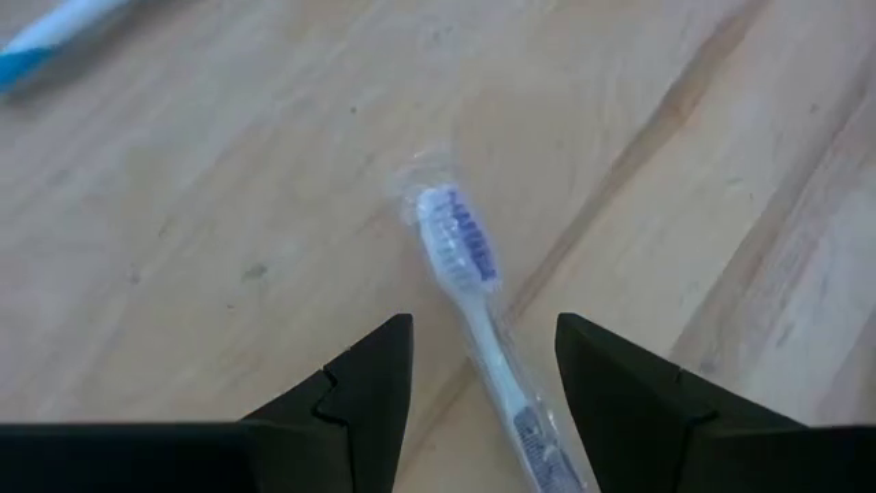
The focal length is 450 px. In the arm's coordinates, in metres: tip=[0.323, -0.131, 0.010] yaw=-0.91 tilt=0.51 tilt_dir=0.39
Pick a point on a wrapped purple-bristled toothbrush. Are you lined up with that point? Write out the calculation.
Wrapped purple-bristled toothbrush: pixel (471, 296)
Where the gripper would land: (468, 326)
Offset right in the image ≈ 0.000 m
Offset up in the image ≈ 0.009 m
Image right, in the arm's axes = (cos(yaw), sin(yaw)) = (cos(-0.91), sin(-0.91)) = (0.614, -0.790)
Image up, in the arm's axes = (-sin(yaw), cos(yaw)) = (0.790, 0.614)
Move = offset right × image right + offset up × image up = 0.000 × (0.614, -0.790) + 0.009 × (0.790, 0.614) = (0.007, 0.006) m
Goal = tip + move = (0.323, -0.131) + (0.007, 0.006) = (0.330, -0.125) m
Length of the move = √(0.007² + 0.006²) = 0.009 m
Lined up (within 0.02 m)? 0.009 < 0.02, so yes
